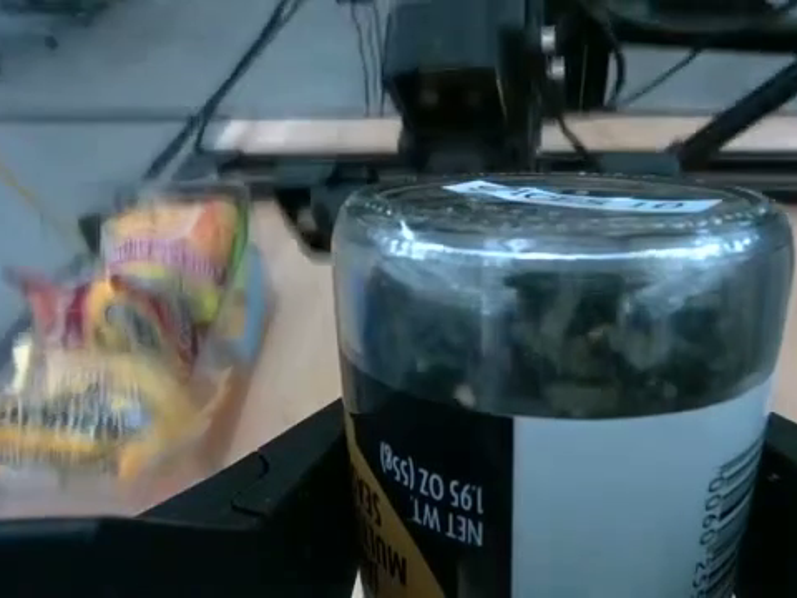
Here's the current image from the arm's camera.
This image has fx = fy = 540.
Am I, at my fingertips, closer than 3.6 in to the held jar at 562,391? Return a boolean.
True
